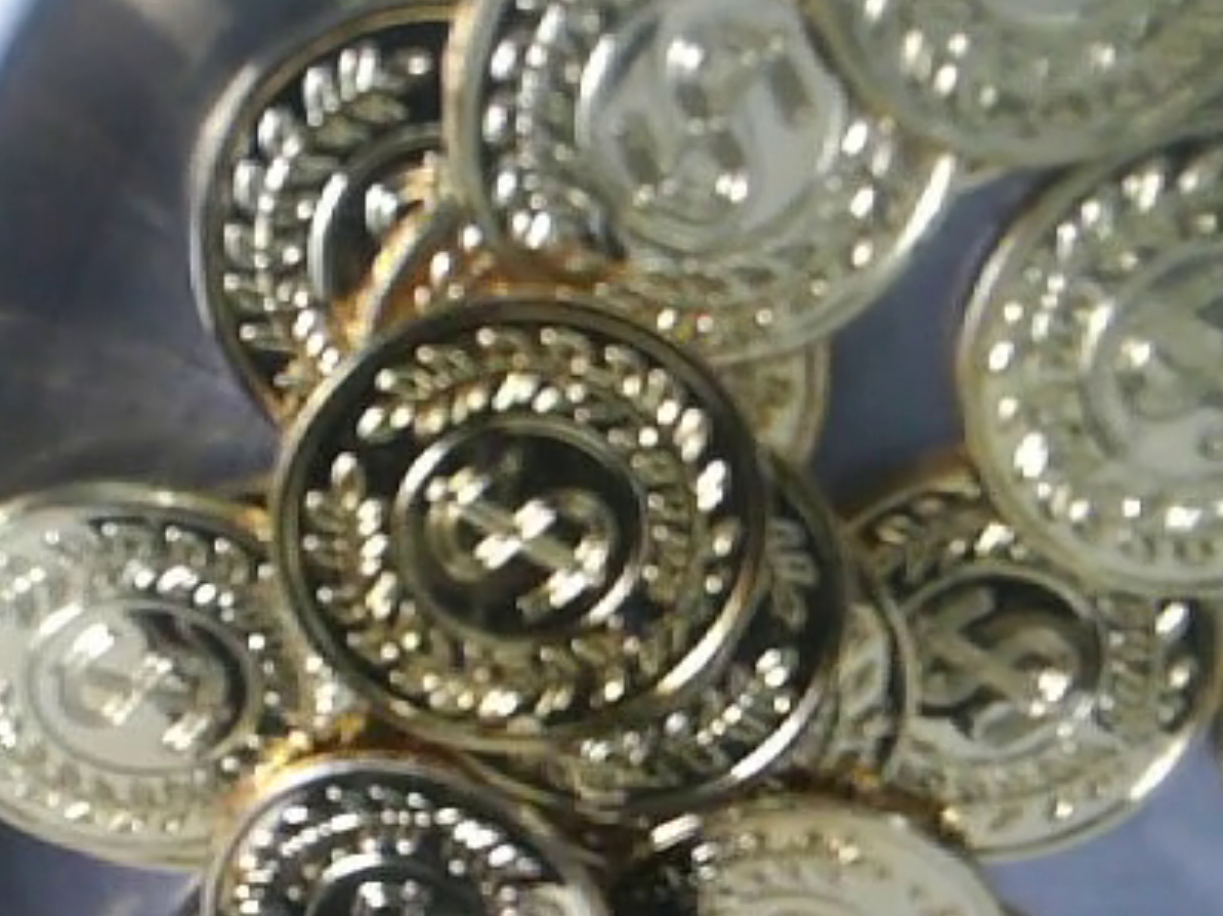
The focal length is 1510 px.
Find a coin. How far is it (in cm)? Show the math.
Position in the image: (1206, 321)
Edges: (1199, 124), (1199, 591)
Size in pixels = 591 − 124 = 467 px
Real size ≈ 3.3 cm
Distance from the camera = focal length × real size / size in pixels = 1510 × 3.3 / 467 = 10.7 cm
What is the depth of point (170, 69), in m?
0.102
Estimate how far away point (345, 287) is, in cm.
10.6
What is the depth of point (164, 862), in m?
0.118
